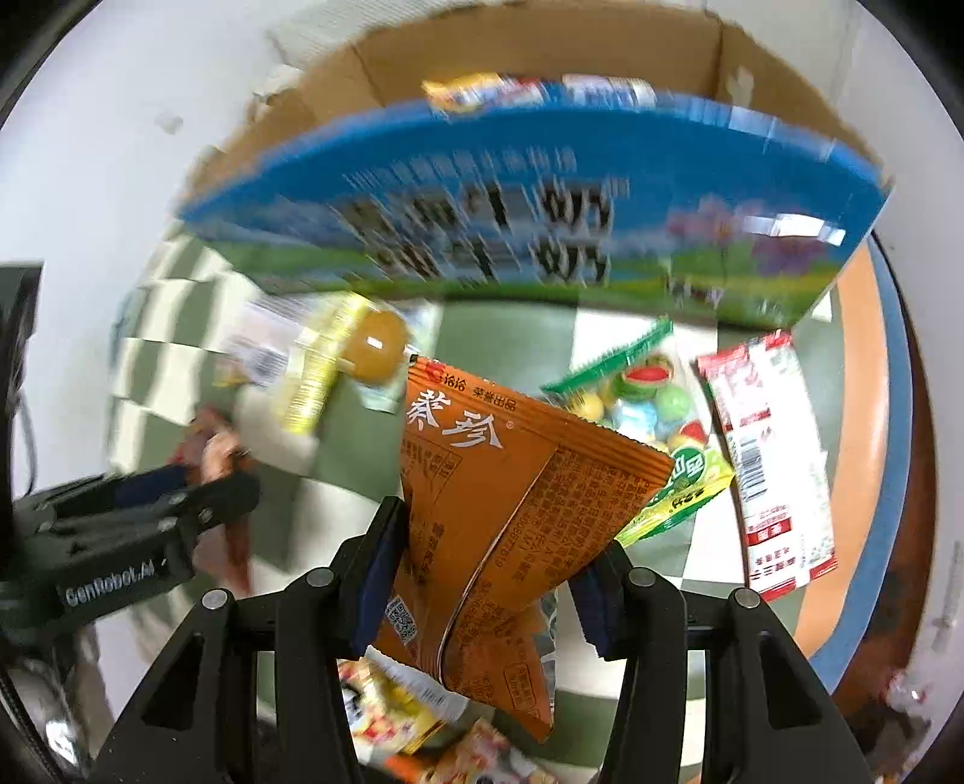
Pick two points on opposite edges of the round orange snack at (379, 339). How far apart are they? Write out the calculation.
Real size: about 4.4 cm
Endpoints: (360, 383), (393, 311)
Apparent size = sqrt((393 - 360)^2 + (383 - 311)^2) = 79 px
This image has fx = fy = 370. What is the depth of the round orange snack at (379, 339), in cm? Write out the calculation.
Distance = focal length * real size / apparent size = 370 * 4.4 / 79 = 20.6 cm
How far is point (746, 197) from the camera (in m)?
0.082
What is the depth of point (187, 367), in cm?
26.7
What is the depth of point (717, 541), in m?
0.143
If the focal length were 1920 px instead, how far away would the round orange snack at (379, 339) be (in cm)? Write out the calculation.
Distance = focal length * real size / apparent size = 1920 * 4.4 / 79 = 106.9 cm
